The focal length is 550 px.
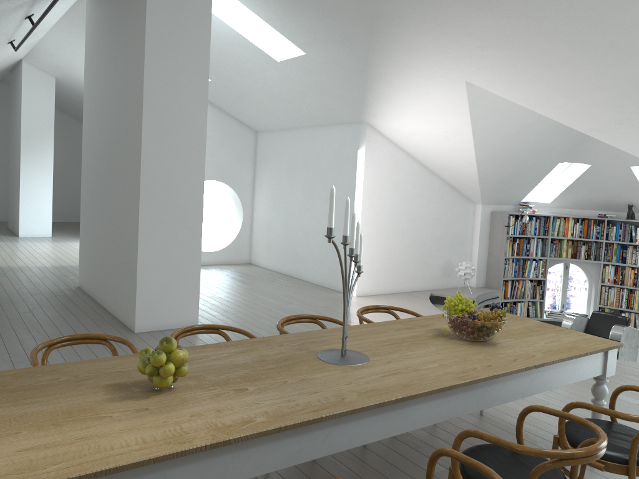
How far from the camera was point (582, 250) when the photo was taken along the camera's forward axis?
9903 mm

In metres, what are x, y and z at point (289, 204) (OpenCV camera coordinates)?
(-0.53, -0.33, 9.89)

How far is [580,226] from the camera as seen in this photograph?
9859 mm

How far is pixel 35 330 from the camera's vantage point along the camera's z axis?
223 inches

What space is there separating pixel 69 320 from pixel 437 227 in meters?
5.77

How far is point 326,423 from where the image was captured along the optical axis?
214 centimetres

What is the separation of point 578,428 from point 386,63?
4.51 meters

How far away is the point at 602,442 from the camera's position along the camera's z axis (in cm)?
215

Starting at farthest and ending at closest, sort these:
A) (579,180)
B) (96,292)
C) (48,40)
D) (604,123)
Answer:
1. (48,40)
2. (579,180)
3. (96,292)
4. (604,123)

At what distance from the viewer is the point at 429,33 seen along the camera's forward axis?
17.7ft

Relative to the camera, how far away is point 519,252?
9.84m

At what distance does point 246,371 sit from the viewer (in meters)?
2.52

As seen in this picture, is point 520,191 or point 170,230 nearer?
point 170,230

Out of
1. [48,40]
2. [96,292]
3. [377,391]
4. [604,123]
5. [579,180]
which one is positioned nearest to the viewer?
[377,391]

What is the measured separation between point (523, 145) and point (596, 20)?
12.0 feet

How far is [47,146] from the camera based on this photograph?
13.2m

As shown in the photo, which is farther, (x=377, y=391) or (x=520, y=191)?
(x=520, y=191)

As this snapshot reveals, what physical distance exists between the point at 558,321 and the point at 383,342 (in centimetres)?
799

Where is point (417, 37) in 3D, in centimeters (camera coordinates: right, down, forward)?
(98, -185, 553)

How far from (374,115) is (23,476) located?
6828mm

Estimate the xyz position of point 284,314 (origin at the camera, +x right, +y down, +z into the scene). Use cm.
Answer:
(-44, 116, 696)

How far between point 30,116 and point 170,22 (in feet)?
29.4
